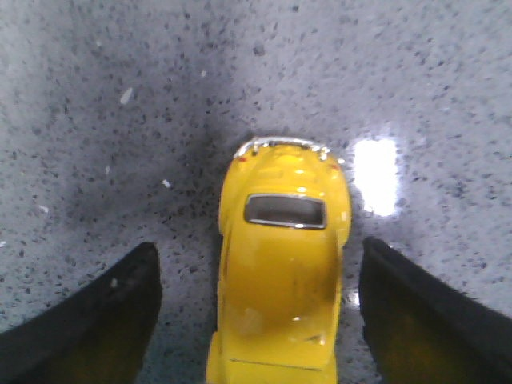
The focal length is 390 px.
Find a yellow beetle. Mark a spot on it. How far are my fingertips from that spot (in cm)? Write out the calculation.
Where the fingertips would meet: pixel (255, 288), depth: about 11.6 cm
Yellow beetle: pixel (285, 210), depth: about 12.1 cm
Ahead = object depth - fingertip depth = 12.1 - 11.6 = 0.5 cm
Right of the fingertips: about 0.9 cm
Down from the fingertips: about -2.3 cm
Total distance = sqrt(ahead^2 + right^2 + down^2) = sqrt(0.5^2 + 0.9^2 + (-2.3)^2) = 2.5 cm
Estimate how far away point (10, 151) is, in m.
0.152
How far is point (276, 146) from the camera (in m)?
0.134
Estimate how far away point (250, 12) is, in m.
0.144
